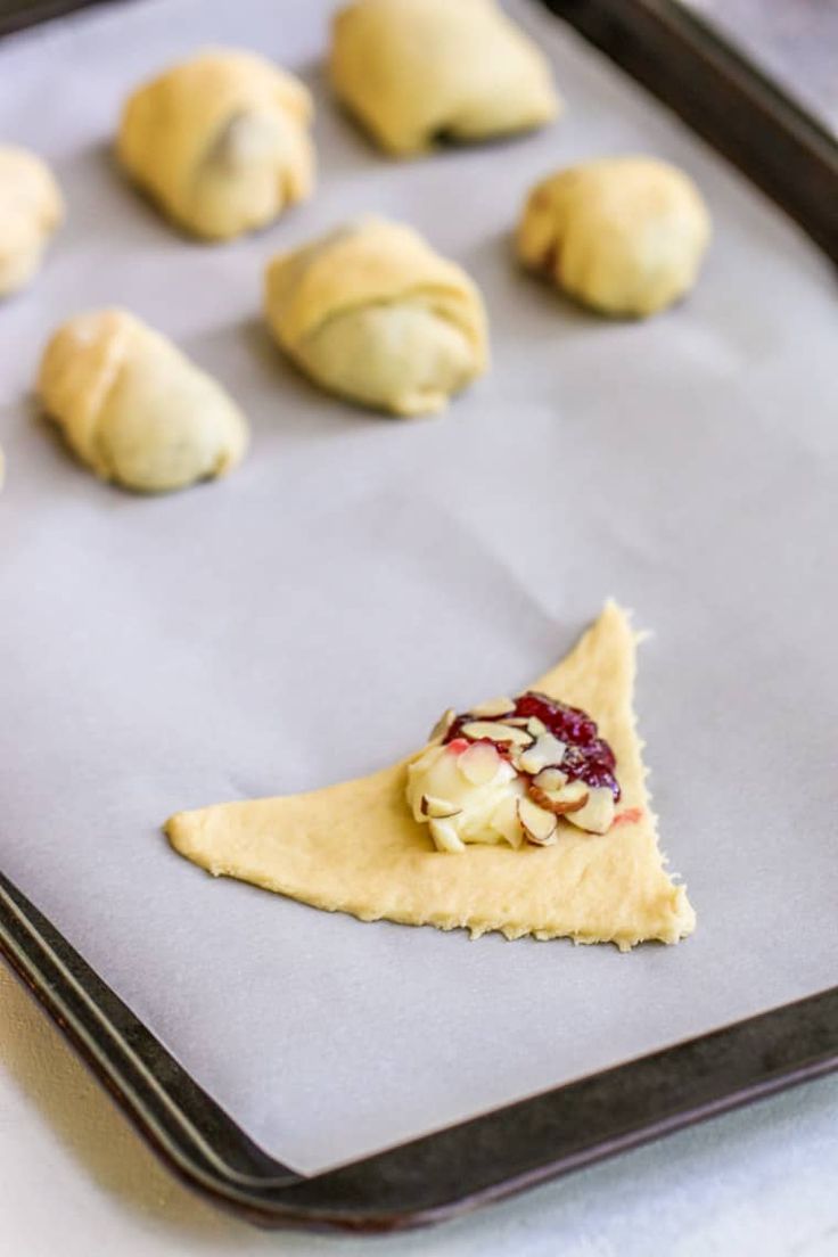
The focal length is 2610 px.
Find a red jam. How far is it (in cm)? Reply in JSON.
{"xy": [568, 732], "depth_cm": 69.0}
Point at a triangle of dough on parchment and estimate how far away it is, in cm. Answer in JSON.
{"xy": [475, 881], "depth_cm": 66.6}
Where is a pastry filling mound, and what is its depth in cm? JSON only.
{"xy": [512, 775], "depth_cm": 67.4}
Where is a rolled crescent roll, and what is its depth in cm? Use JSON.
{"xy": [378, 318], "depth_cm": 81.2}
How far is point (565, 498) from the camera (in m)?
0.792
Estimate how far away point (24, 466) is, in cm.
79.4
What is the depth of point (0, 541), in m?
0.761
